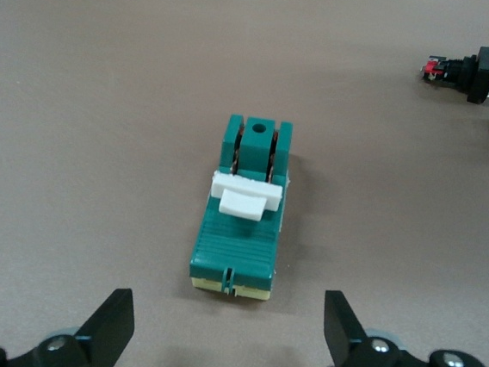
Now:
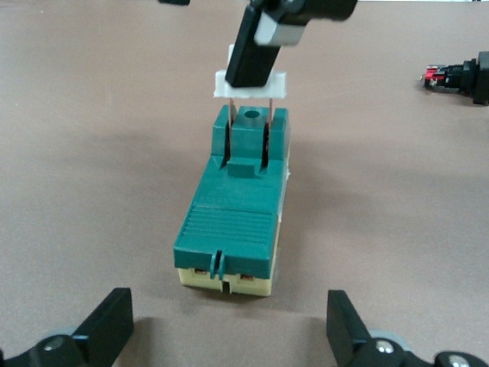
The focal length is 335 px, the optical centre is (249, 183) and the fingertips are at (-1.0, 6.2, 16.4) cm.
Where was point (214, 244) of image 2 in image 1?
[225, 261]
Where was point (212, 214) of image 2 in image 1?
[222, 231]
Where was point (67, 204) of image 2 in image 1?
[83, 201]
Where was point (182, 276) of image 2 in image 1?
[194, 281]
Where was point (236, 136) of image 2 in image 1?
[244, 151]
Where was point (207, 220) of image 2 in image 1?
[218, 237]
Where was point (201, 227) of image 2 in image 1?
[213, 244]
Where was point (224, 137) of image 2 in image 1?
[233, 150]
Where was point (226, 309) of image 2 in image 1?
[231, 310]
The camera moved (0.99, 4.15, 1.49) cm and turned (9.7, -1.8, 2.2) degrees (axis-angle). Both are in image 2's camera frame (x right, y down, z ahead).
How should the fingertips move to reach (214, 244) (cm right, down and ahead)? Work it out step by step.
Match in image 1: (225, 261)
Lens distortion: small
Corrected for the turn = (225, 261) rotated by (-9.7, 1.8, -2.2) degrees = (239, 324)
Parallax in y = 324 - 244 = 80 px
Pixels from centre = 324 - 183 = 141 px
Depth = (focal length * move down - pixels from centre * move ahead) / parallax = (335 * 4.15 - 141 * 1.49) / 80 = (1390.25 - 210.09) / 80 = 1180.16 / 80 = 14.8 cm
Right of the camera = (x - centre x) * depth / focal length = (214 - 249) * 14.8 / 335 = -1.5 cm
Down from the camera = (y - centre y) * depth / focal length = (244 - 183) * 14.8 / 335 = 2.7 cm
Offset = (right, down, depth) - fingertips = (-1.5, 2.7, 14.8) - (-1.0, 6.2, 16.4) = (-0.5, -3.5, -1.6) cm
Is that point where the fingertips would close? no
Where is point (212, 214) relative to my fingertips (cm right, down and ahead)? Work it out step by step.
Match in image 1: (222, 231)
Lens distortion: small
Corrected for the turn = (222, 231) rotated by (-9.7, 1.8, -2.2) degrees = (235, 292)
Parallax in y = 292 - 214 = 78 px
Pixels from centre = 292 - 183 = 109 px
Depth = (focal length * move down - pixels from centre * move ahead) / parallax = (335 * 4.15 - 109 * 1.49) / 78 = (1390.25 - 162.41) / 78 = 1227.84 / 78 = 15.7 cm
Right of the camera = (x - centre x) * depth / focal length = (212 - 249) * 15.7 / 335 = -1.7 cm
Down from the camera = (y - centre y) * depth / focal length = (214 - 183) * 15.7 / 335 = 1.5 cm
Offset = (right, down, depth) - fingertips = (-1.7, 1.5, 15.7) - (-1.0, 6.2, 16.4) = (-0.7, -4.7, -0.7) cm
Is that point where the fingertips would close? no
